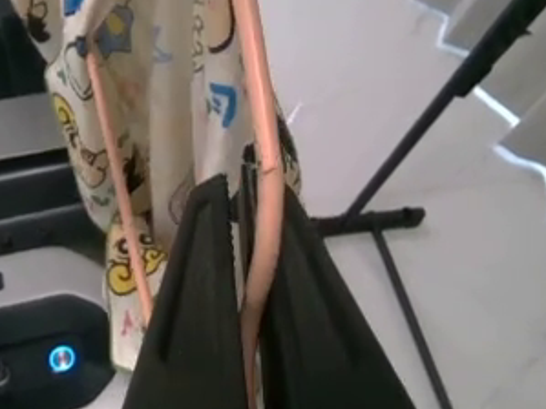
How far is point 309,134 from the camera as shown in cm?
150.2

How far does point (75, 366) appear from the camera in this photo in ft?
1.12

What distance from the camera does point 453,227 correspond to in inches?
58.49

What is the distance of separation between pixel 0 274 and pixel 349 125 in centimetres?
128.7

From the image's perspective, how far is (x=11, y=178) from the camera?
0.37 metres

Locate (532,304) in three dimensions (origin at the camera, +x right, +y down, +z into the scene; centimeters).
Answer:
(57.4, 22.4, 143.3)

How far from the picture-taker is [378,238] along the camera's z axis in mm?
1384

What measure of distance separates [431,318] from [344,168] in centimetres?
39.7

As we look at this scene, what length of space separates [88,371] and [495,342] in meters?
1.18

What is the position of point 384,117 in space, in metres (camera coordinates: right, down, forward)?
(0.280, -0.226, 1.603)

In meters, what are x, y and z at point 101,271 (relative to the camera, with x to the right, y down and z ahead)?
(-0.107, 0.042, 0.360)

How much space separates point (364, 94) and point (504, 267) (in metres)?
0.55

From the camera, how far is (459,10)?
177.2 cm

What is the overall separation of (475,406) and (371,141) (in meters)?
0.65

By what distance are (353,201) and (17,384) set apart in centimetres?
115.3

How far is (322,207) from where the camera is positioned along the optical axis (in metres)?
1.39

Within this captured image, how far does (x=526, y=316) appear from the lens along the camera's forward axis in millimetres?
1411

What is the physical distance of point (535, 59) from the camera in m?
1.62
